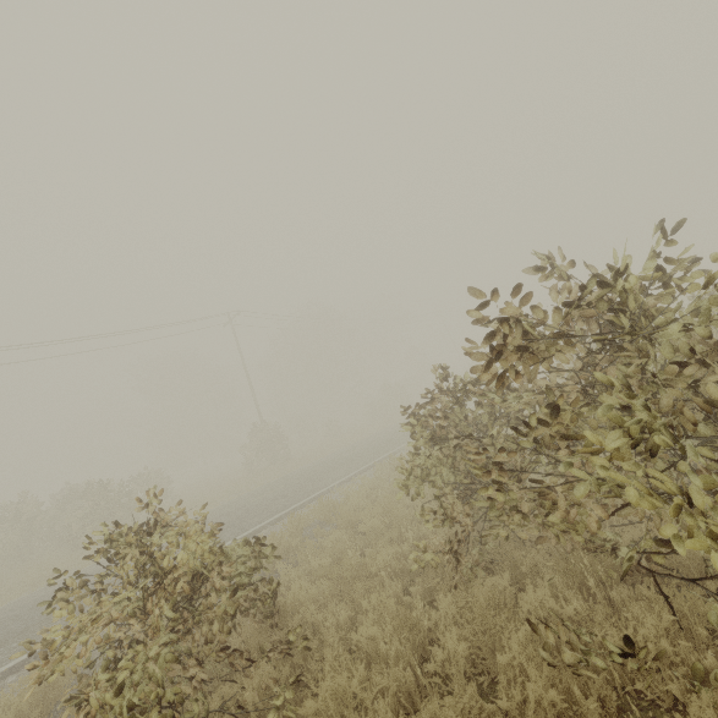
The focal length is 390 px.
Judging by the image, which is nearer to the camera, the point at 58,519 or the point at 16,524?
the point at 16,524

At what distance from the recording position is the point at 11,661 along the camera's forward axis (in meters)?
7.61

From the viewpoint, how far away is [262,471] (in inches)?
1029

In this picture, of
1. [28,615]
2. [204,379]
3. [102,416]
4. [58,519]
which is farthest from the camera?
[102,416]

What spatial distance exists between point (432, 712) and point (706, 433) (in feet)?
10.9

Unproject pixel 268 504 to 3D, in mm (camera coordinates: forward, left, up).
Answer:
(14459, 3366, -5397)

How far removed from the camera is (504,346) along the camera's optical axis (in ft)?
10.1

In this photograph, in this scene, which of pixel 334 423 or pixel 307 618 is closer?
pixel 307 618

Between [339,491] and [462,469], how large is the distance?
29.9 feet

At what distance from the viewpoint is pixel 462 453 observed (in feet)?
18.5

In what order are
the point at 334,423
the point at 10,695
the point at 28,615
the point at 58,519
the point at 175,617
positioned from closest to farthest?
the point at 175,617 → the point at 10,695 → the point at 28,615 → the point at 58,519 → the point at 334,423

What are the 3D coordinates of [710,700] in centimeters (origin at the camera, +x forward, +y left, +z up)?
(278, -240, -234)

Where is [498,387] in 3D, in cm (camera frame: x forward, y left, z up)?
(311, -109, -23)

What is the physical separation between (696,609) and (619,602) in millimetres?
999

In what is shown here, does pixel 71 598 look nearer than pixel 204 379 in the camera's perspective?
Yes

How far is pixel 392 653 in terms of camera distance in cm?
434

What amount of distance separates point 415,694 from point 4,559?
2338cm

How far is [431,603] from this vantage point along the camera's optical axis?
5.70 meters

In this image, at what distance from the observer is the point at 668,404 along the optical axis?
280 cm
